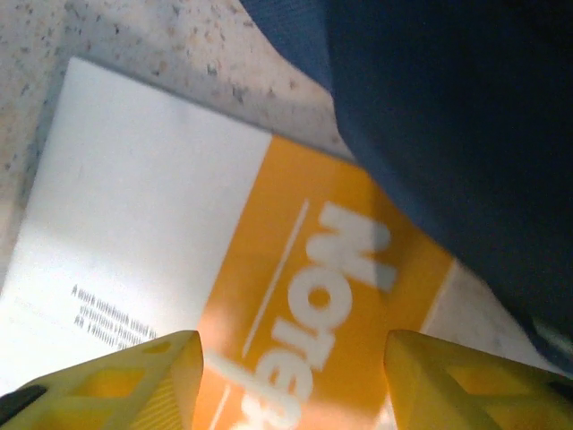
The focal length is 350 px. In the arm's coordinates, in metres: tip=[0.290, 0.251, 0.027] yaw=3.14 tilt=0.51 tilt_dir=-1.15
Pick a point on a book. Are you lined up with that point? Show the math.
Book: pixel (175, 217)
Where the gripper would land: (302, 333)
Offset right in the image ≈ -0.041 m
Offset up in the image ≈ 0.035 m
Image right, in the arm's axes = (cos(yaw), sin(yaw)) = (cos(3.14), sin(3.14)) = (-1.000, 0.002)
Image up, in the arm's axes = (-sin(yaw), cos(yaw)) = (-0.002, -1.000)
Move = offset right × image right + offset up × image up = -0.041 × (-1.000, 0.002) + 0.035 × (-0.002, -1.000) = (0.041, -0.035) m
Goal = tip + move = (0.290, 0.251) + (0.041, -0.035) = (0.331, 0.216) m
Distance to move = √(0.041² + (-0.035)²) = 0.054 m
Lined up (within 0.02 m)? 0.054 ≥ 0.02, so no
